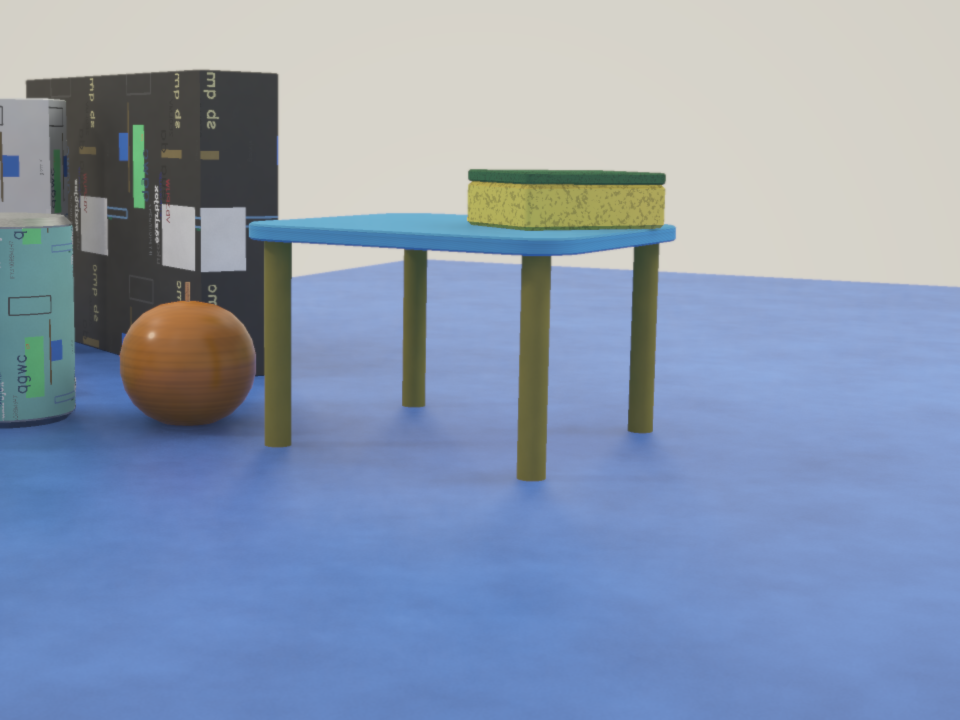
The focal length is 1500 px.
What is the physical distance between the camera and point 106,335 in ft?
3.516

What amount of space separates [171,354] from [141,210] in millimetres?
267

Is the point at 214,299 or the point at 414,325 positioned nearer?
the point at 414,325

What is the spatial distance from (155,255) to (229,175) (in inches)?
3.51

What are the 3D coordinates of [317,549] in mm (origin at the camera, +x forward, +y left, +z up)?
(568, 62, -72)

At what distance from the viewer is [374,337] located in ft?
3.877

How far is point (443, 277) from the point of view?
171.5 centimetres

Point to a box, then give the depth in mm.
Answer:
[167,194], 975 mm

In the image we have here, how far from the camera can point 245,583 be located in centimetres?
52.3

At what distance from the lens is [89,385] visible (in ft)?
3.049

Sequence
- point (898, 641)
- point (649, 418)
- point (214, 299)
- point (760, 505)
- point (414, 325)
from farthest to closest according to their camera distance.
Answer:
point (214, 299), point (414, 325), point (649, 418), point (760, 505), point (898, 641)

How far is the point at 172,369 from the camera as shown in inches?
30.31

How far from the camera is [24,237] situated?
77.5 centimetres

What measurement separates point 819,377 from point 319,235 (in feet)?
1.441

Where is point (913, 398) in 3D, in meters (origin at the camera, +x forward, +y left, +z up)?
(0.941, -0.272, -0.024)

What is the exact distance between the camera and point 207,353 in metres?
0.774

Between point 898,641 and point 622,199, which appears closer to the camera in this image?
point 898,641

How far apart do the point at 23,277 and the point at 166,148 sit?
0.217 meters
